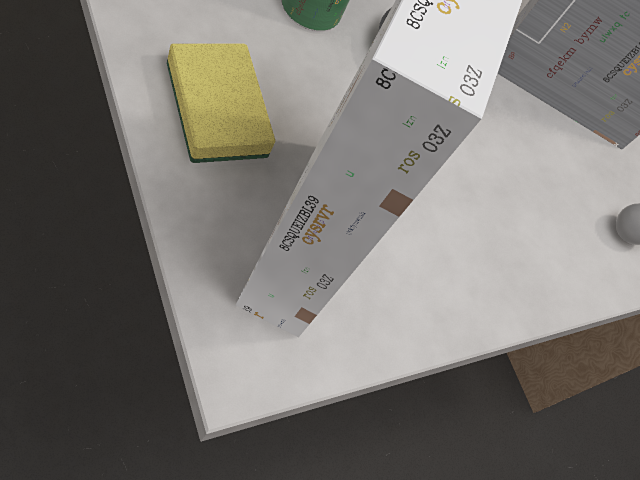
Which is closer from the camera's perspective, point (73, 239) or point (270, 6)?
point (270, 6)

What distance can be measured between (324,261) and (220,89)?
0.24 m

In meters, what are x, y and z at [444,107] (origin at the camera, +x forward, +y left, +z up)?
(0.333, -0.058, 0.062)

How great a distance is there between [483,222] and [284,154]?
0.672ft

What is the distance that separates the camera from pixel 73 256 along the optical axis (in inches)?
60.41

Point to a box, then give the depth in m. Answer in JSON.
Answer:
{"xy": [380, 150], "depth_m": 0.372}

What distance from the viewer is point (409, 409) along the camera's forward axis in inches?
63.61

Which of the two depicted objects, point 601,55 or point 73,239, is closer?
point 601,55

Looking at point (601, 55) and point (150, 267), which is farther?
point (150, 267)

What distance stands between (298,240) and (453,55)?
171mm

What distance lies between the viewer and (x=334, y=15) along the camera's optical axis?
72.8 centimetres

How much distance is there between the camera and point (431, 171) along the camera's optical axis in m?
0.37

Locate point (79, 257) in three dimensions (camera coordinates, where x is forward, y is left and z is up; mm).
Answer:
(1537, 516, -38)

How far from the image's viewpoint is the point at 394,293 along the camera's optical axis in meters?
0.63

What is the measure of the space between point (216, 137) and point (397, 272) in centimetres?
19.8

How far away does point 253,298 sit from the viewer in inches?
21.84

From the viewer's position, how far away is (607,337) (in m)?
1.46

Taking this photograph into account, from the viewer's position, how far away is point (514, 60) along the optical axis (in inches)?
30.73
